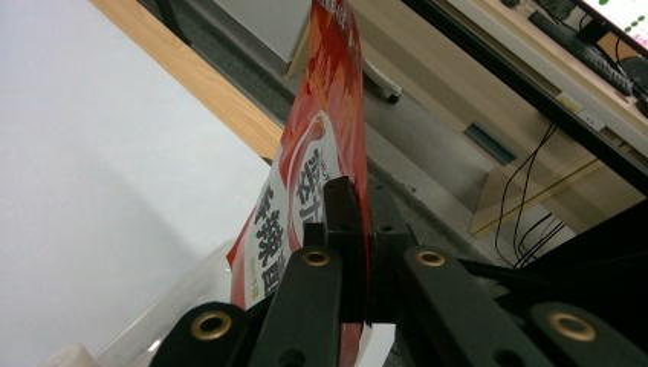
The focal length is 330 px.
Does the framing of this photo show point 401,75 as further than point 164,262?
Yes

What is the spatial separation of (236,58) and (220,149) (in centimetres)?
130.2

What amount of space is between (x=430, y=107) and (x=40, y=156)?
4.225ft

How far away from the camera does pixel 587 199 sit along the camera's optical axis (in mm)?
1204

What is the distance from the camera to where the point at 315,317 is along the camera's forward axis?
0.056m

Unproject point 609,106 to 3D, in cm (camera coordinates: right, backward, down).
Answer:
(88.5, -102.0, -23.8)

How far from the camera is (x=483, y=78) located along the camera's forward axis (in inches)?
47.15

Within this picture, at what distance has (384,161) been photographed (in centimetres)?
156.5

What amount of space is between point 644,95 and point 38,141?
164.1 cm

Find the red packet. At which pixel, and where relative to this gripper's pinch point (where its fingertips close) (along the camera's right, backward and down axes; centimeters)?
(321,164), offset (-0.9, -1.7, -1.4)

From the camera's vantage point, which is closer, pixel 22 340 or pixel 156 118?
pixel 22 340

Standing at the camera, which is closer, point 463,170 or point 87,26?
point 87,26

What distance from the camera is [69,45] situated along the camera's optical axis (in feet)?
1.359

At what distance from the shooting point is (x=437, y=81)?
1.290 meters

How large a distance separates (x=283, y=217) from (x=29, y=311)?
0.780ft

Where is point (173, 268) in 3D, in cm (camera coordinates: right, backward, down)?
(-14.3, -31.6, 8.1)

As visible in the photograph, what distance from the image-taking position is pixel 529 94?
84.4cm

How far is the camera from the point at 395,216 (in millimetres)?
86
